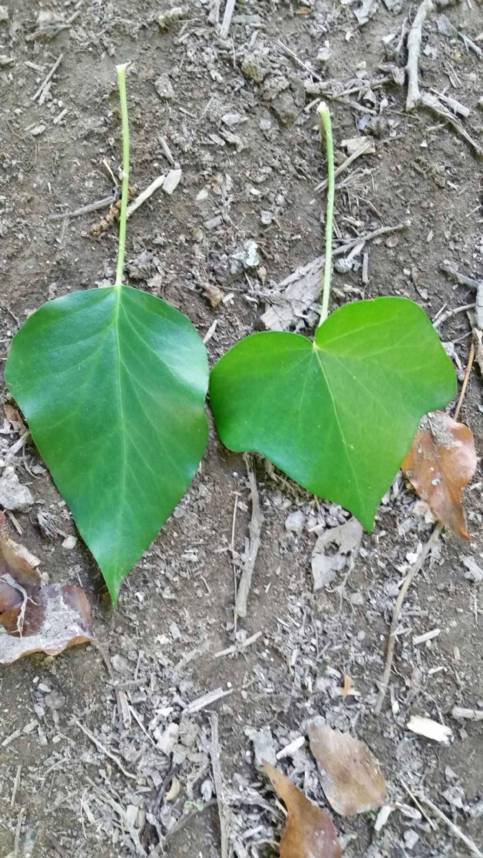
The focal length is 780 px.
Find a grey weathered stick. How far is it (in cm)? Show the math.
Location: (398, 611)
Edges: (376, 714), (436, 525)
Size in the image = √((436 - 376)² + (714 - 525)²) = 198 px
True size ≈ 6.3 cm
Depth = focal length · true size / size in the image = 780 · 6.3 / 198 = 24.8 cm
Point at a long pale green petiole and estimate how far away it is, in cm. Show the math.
Location: (329, 208)
Edges: (319, 326), (326, 105)
Size in the image = √((326 - 319)² + (326 - 105)²) = 221 px
True size ≈ 7.1 cm
Depth = focal length · true size / size in the image = 780 · 7.1 / 221 = 25.1 cm
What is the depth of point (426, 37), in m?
0.271
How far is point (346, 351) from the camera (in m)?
0.233
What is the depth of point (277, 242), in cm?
25.8
